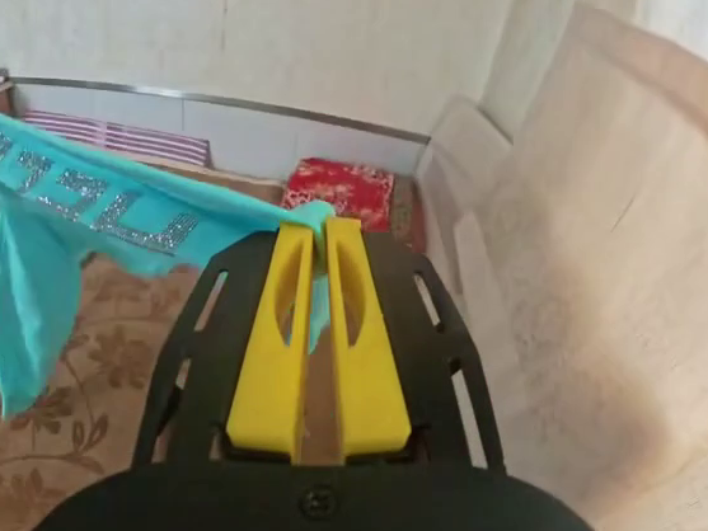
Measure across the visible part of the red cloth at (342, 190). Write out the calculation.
Physical size ~ 38.5 cm
Opposite edges: (291, 177), (390, 203)
Apparent size = sqrt((390 - 291)**2 + (203 - 177)**2) = 102 px
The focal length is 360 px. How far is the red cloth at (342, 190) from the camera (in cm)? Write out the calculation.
Distance = focal length * physical size / apparent size = 360 * 38.5 / 102 = 135.9 cm
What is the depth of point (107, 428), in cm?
66.4
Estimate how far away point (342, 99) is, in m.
1.403
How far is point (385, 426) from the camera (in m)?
0.060
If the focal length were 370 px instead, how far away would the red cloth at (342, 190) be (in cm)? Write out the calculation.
Distance = focal length * physical size / apparent size = 370 * 38.5 / 102 = 139.7 cm
